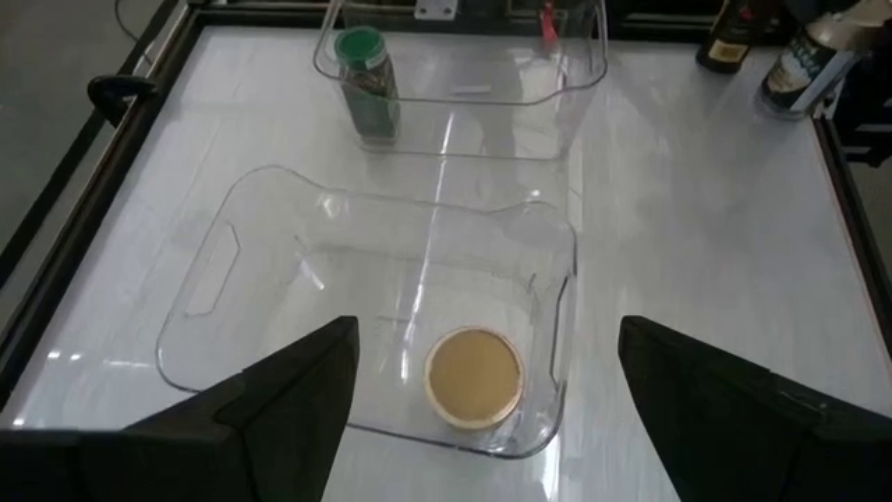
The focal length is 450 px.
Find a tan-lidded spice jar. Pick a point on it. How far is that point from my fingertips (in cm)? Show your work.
Where the fingertips would meet: at (491, 334), depth ≈ 11.0 cm
Tan-lidded spice jar: at (474, 375), depth ≈ 25.9 cm
Forward = object depth - fingertip depth = 25.9 - 11.0 = 14.9 cm
Right of the fingertips ≈ 0.4 cm
Down from the fingertips ≈ 5.0 cm
Total distance = sqrt(forward^2 + right^2 + down^2) = sqrt(14.9^2 + 0.4^2 + 5.0^2) = 15.7 cm
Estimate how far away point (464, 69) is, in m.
0.532
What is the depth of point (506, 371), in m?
0.259
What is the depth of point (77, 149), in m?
1.678
